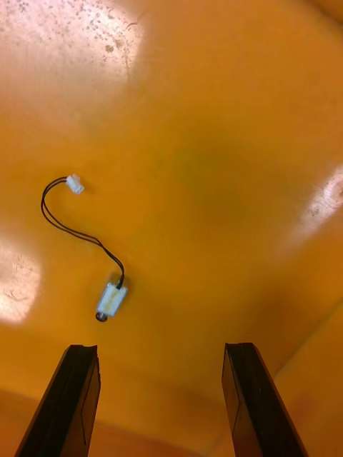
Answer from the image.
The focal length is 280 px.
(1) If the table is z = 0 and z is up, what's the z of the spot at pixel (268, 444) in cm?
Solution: 9.7
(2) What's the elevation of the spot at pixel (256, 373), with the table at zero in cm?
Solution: 7.6
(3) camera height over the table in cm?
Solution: 13.9
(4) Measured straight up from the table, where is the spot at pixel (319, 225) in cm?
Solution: 0.0
